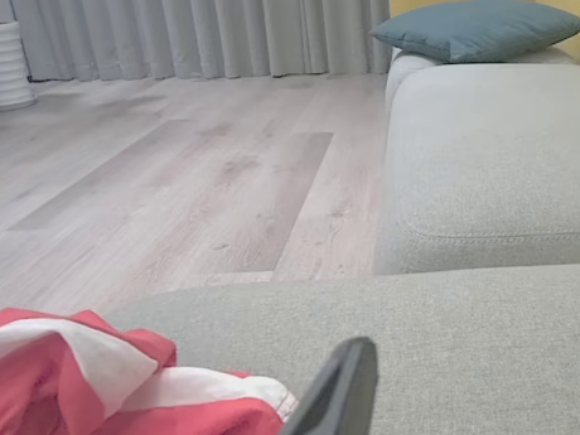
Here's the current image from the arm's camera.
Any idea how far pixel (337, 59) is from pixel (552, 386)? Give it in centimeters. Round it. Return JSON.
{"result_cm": 366}
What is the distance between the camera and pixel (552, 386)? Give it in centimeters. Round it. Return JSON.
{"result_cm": 32}
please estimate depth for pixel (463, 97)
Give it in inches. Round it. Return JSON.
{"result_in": 46}
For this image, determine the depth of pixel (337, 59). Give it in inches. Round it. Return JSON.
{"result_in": 151}
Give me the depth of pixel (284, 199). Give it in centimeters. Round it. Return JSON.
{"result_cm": 185}
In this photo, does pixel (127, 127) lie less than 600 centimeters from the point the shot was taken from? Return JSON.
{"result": true}
